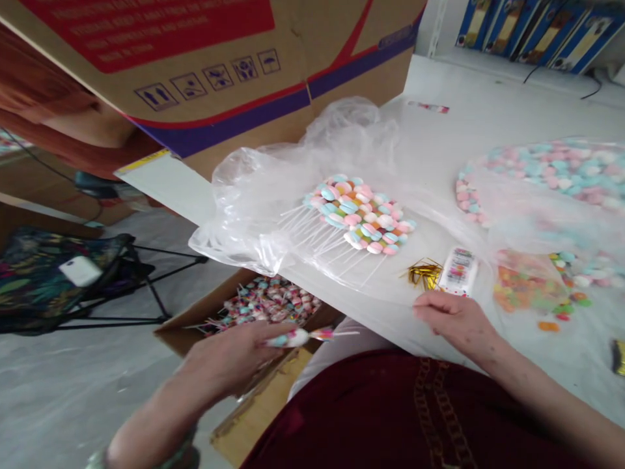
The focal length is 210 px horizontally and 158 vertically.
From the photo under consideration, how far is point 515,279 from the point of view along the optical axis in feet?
0.90

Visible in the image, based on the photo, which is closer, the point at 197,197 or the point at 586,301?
the point at 586,301

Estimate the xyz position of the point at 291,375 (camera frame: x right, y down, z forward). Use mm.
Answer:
(-37, 380, 460)

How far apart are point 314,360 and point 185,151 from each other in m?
0.51

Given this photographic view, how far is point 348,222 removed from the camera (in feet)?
1.18

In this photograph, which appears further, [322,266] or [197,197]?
[197,197]

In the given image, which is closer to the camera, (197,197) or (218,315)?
(197,197)

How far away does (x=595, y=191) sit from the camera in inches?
9.05

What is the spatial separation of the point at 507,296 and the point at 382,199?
30.9 centimetres

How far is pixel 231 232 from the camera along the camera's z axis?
39.1 cm

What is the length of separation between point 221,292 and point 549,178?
2.942 ft

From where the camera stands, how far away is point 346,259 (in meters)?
0.38

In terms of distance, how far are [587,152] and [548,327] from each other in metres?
0.42

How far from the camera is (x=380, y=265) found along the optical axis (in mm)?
359

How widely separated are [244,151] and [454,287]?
0.46 metres

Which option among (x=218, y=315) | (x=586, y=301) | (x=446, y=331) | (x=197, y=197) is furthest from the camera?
(x=218, y=315)

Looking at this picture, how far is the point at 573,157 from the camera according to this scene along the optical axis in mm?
255

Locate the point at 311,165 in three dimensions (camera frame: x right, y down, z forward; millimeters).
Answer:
(2, -182, 437)

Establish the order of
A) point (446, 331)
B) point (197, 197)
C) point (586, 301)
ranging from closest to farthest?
point (446, 331) < point (586, 301) < point (197, 197)

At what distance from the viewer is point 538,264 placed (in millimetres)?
235

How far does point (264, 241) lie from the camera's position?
13.72 inches

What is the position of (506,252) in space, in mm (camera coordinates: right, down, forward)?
(304, 38, 258)

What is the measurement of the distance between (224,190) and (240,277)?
45.1 centimetres
